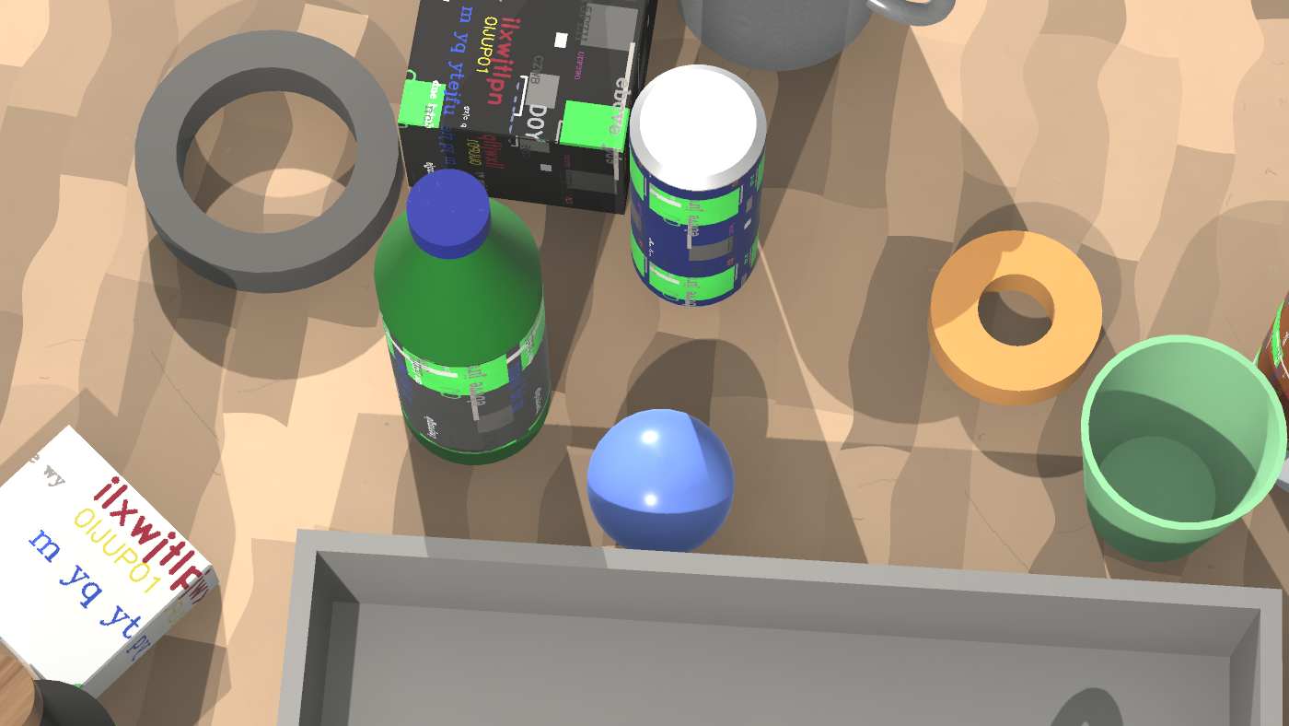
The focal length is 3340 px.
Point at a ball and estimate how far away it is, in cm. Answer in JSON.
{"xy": [660, 482], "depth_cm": 131.3}
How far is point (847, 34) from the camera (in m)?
1.429
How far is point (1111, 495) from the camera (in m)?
1.285
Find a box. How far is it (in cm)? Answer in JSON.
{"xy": [88, 567], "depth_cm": 133.5}
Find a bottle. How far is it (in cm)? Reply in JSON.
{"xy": [464, 321], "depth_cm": 123.6}
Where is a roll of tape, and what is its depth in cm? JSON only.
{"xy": [236, 79], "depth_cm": 141.7}
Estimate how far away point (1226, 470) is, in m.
1.354
